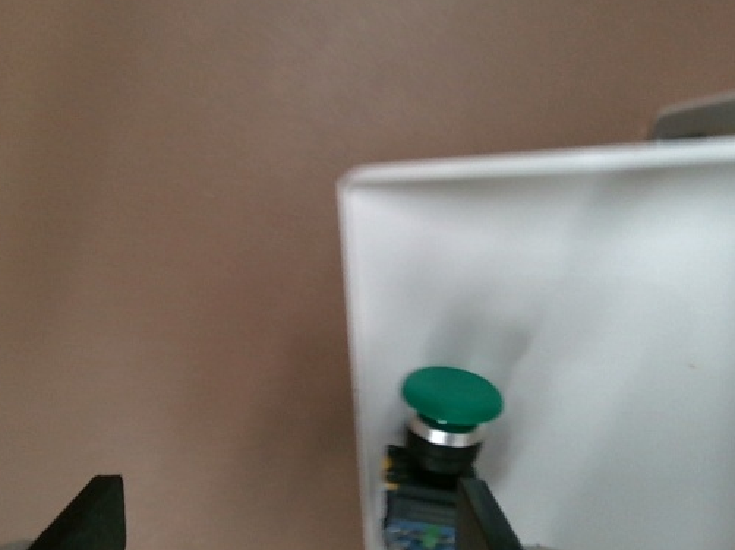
how far do my fingers have to go to hit the green-capped button, each way
(Unit: cm) Answer: 5.3 to the right, 1.6 up, 4.2 forward
